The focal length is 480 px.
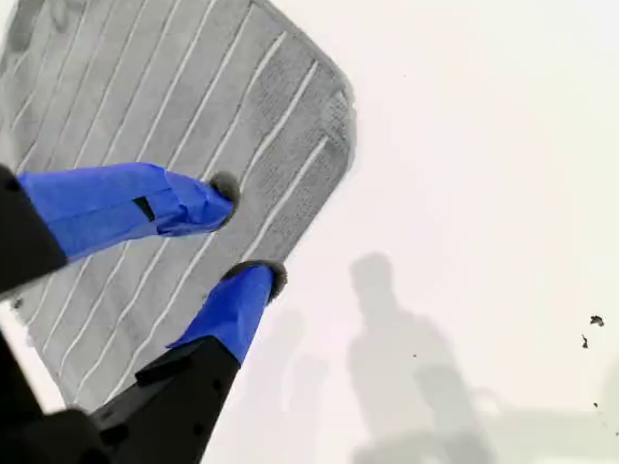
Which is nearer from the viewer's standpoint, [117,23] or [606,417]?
[606,417]

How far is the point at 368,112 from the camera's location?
0.181 m

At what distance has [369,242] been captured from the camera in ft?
0.607

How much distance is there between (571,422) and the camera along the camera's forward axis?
0.534ft

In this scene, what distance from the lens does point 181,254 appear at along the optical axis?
0.723 feet

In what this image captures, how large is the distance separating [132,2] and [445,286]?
182 millimetres

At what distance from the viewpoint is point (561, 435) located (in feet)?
0.540

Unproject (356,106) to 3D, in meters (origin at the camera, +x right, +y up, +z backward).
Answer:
(0.018, 0.047, -0.183)

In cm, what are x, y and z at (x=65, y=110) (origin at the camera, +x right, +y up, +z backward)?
(-12.4, 6.2, -24.4)

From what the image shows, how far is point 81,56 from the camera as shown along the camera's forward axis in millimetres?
235

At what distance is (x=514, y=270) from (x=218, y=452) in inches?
6.23

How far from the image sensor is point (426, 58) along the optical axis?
0.169 metres

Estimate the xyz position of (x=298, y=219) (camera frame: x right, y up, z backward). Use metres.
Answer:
(-0.005, 0.005, -0.193)

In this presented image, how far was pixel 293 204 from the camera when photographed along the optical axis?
193 mm

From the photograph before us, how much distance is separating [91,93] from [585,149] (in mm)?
212

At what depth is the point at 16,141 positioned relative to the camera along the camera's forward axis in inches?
10.49

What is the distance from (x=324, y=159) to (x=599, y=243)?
9.5 centimetres

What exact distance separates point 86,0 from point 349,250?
17.5 cm

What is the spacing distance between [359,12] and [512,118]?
2.66 inches
